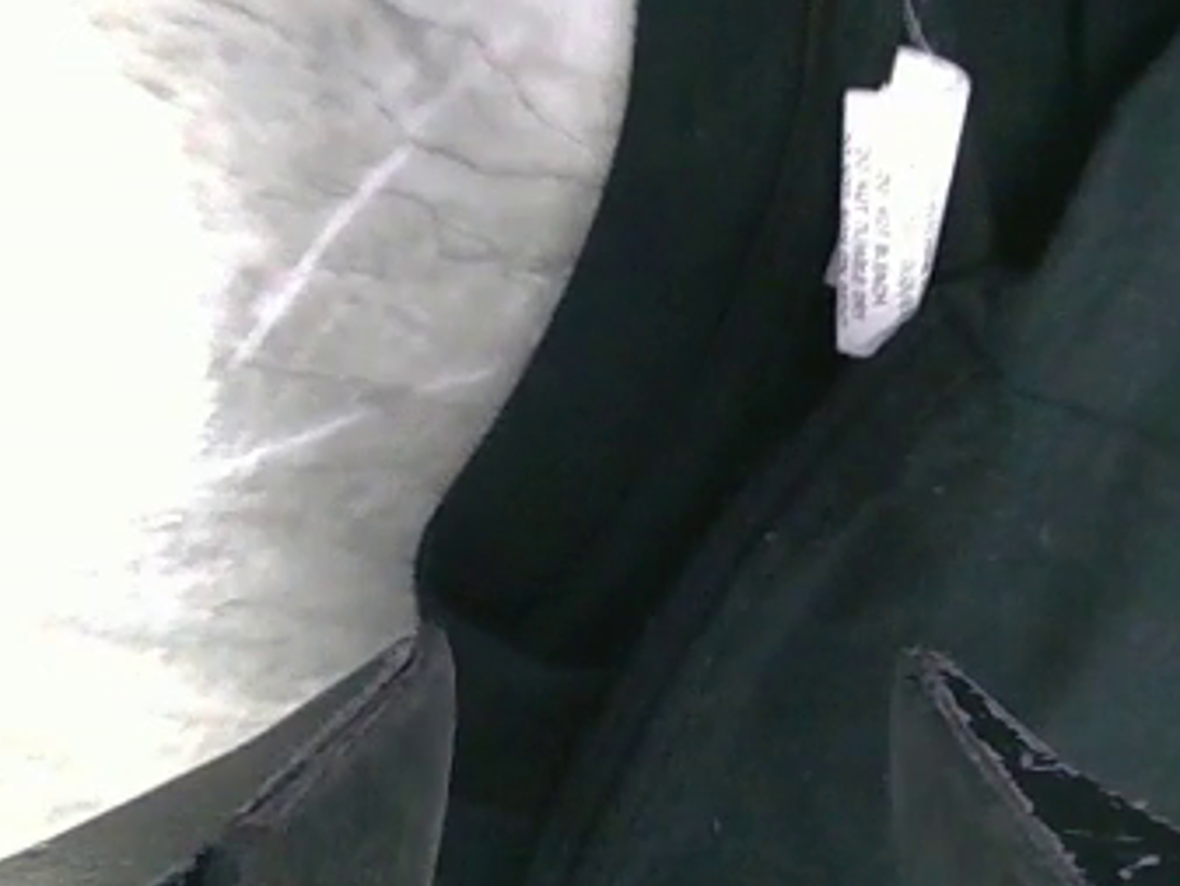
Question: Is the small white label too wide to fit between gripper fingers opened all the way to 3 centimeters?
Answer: no

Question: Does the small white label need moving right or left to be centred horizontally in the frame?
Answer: left

